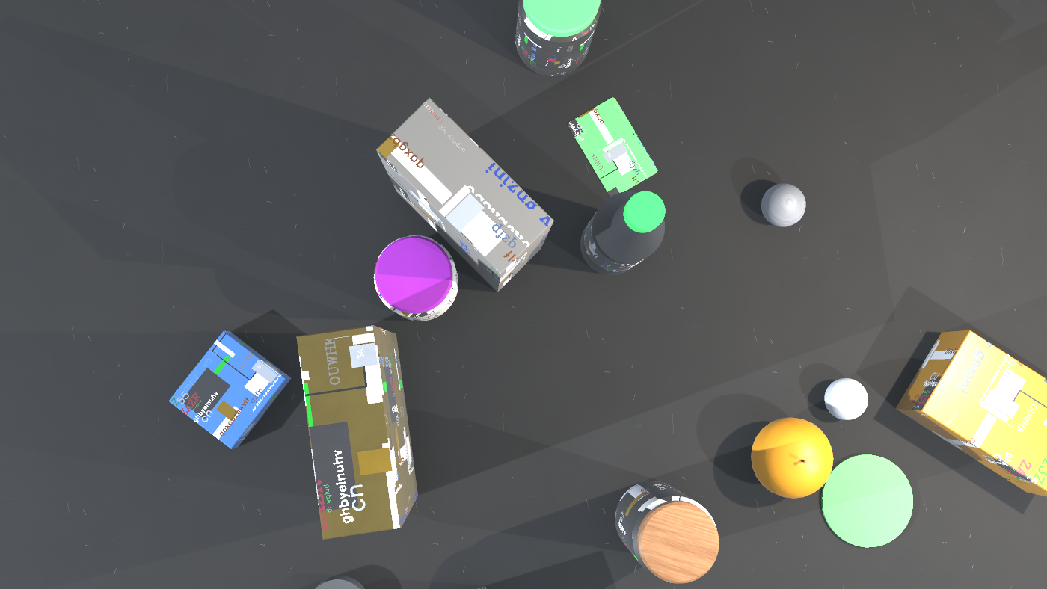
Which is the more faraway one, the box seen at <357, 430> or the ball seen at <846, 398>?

the ball

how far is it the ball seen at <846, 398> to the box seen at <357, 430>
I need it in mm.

469mm

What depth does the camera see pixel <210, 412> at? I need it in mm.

1023mm

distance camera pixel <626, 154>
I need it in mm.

1080mm

